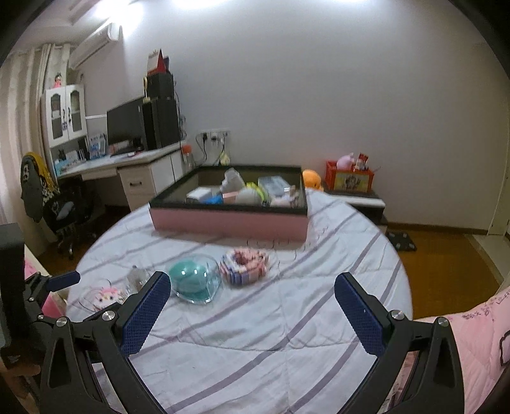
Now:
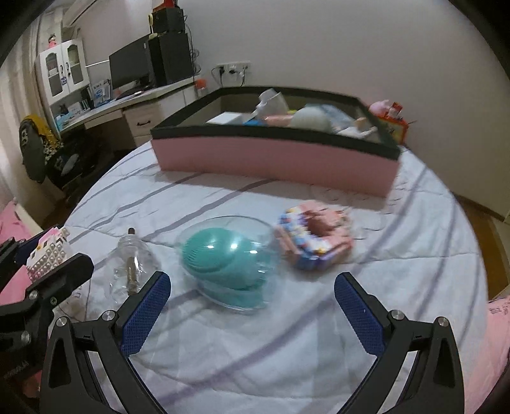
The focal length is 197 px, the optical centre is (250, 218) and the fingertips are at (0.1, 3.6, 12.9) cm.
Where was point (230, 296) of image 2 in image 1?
[192, 296]
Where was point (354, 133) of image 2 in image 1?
[284, 200]
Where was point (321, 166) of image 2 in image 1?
[254, 225]
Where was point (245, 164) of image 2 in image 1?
[208, 227]
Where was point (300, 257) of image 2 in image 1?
[230, 276]
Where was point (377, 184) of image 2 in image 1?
[295, 233]
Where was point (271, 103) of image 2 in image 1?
[232, 180]
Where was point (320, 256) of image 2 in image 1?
[240, 275]
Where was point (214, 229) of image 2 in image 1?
[186, 262]
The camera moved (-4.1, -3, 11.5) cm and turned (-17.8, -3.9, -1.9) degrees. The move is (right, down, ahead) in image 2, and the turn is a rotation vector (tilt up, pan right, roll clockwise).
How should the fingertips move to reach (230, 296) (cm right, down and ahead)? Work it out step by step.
In image 1: (192, 296)
Lens distortion: too large to triangulate
Depth ≈ 11.1 cm
Right of the camera ≈ -1.2 cm
Down from the camera ≈ 4.7 cm
From the fingertips = (right, down, depth) - fingertips = (-1.2, 4.7, 11.1) - (0.1, 3.6, 12.9) = (-1.3, 1.1, -1.8) cm
Between the fingers? yes
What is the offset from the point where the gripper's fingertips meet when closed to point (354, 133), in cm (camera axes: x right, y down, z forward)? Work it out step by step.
In image 1: (284, 200)
Lens distortion: too large to triangulate
Depth ≈ 19.3 cm
Right of the camera ≈ 12.2 cm
Down from the camera ≈ -10.1 cm
From the fingertips = (right, down, depth) - fingertips = (12.2, -10.1, 19.3) - (0.1, 3.6, 12.9) = (12.1, -13.7, 6.4) cm
Between the fingers? no
